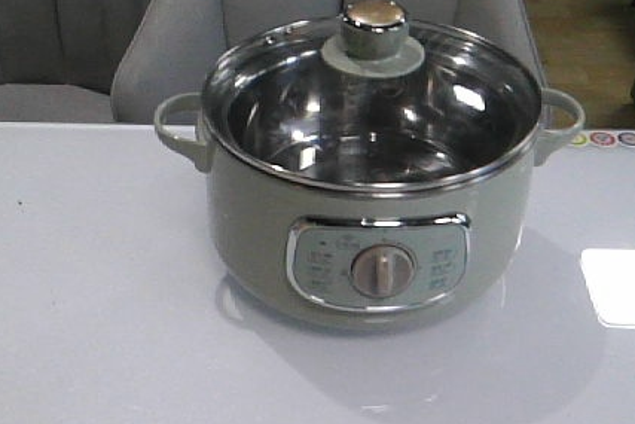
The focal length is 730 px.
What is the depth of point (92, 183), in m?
0.678
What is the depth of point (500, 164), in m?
0.460
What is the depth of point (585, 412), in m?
0.493
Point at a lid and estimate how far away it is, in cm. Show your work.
Position in the image: (378, 67)
Opposite edges: (205, 81), (538, 113)
Size in pixels = sqrt((538 - 205)^2 + (113 - 81)^2) = 335 px
Physical size ≈ 23.3 cm
Distance from the camera = focal length * physical size / size in pixels = 730 * 23.3 / 335 = 50.8 cm
